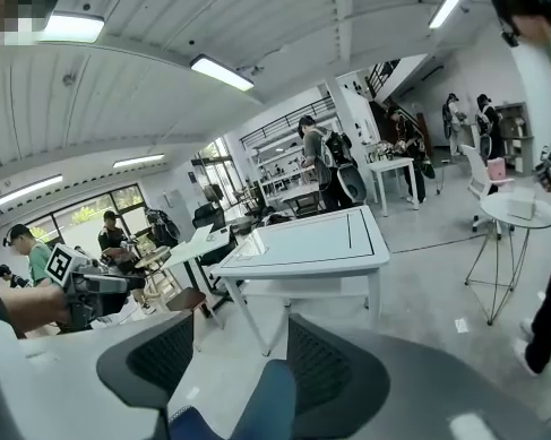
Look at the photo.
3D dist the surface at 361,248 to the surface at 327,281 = 27.8 centimeters
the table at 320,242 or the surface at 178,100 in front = the table at 320,242
